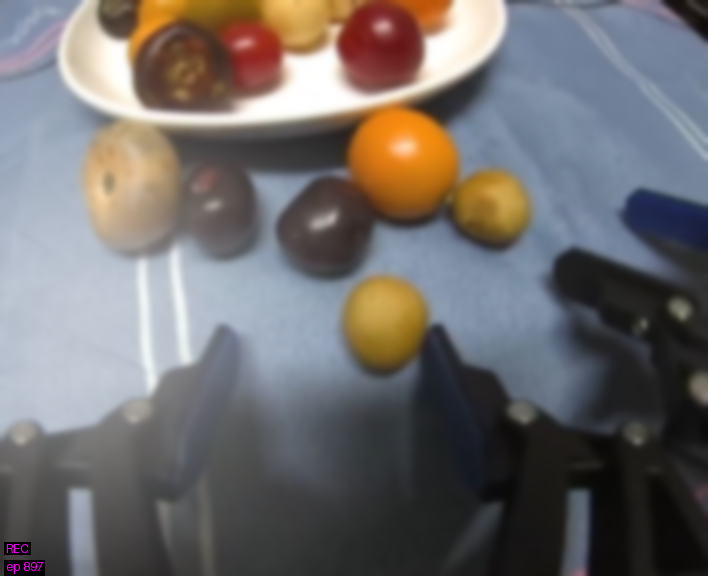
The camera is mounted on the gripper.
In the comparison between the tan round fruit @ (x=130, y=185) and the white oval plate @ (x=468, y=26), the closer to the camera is the tan round fruit.
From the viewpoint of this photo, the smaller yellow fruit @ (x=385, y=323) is four inches away.
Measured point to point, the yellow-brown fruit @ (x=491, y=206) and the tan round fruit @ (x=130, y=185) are five inches apart.
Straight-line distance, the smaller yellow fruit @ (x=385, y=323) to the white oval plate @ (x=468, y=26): seven inches.
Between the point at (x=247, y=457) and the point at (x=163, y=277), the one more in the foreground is the point at (x=247, y=457).
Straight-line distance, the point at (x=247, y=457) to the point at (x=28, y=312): four inches.
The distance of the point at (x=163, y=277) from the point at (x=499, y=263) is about five inches.
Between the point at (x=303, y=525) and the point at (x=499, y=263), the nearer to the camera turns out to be the point at (x=303, y=525).
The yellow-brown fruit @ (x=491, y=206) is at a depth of five inches.
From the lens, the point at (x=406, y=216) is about five inches away.
